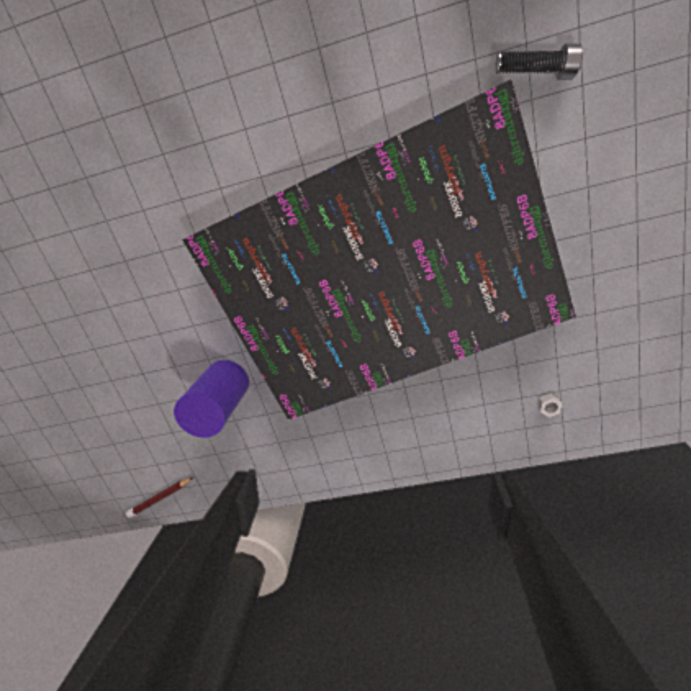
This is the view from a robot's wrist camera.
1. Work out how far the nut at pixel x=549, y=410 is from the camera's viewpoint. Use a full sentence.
The nut at pixel x=549, y=410 appears at a camera distance of 350mm.
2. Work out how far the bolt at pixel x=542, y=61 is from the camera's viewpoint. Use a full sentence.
The bolt at pixel x=542, y=61 appears at a camera distance of 247mm.
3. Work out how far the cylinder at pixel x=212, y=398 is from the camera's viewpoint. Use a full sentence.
The cylinder at pixel x=212, y=398 appears at a camera distance of 316mm.
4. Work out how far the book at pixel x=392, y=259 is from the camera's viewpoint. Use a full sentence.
The book at pixel x=392, y=259 appears at a camera distance of 293mm.
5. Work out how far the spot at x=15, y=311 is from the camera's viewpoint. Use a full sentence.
The spot at x=15, y=311 appears at a camera distance of 372mm.
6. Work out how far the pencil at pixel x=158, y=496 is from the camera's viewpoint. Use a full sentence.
The pencil at pixel x=158, y=496 appears at a camera distance of 430mm.
